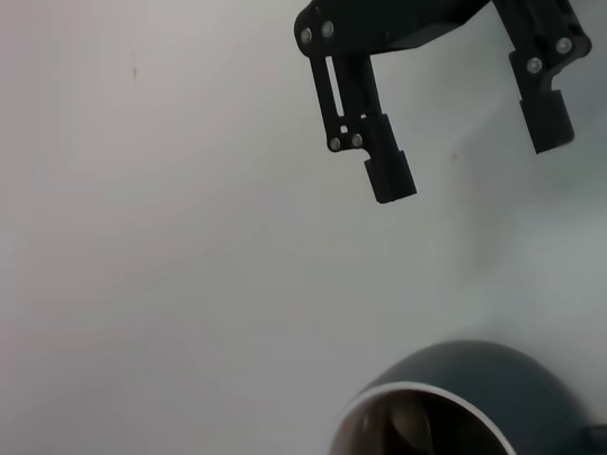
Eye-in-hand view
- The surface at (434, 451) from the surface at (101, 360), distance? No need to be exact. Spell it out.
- nine inches
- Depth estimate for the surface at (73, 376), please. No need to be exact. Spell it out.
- eighteen inches
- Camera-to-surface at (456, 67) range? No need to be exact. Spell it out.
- thirteen inches
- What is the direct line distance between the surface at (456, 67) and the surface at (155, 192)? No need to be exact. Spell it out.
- eight inches
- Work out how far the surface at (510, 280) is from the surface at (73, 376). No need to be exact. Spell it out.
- twelve inches
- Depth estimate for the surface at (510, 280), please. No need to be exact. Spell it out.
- twelve inches
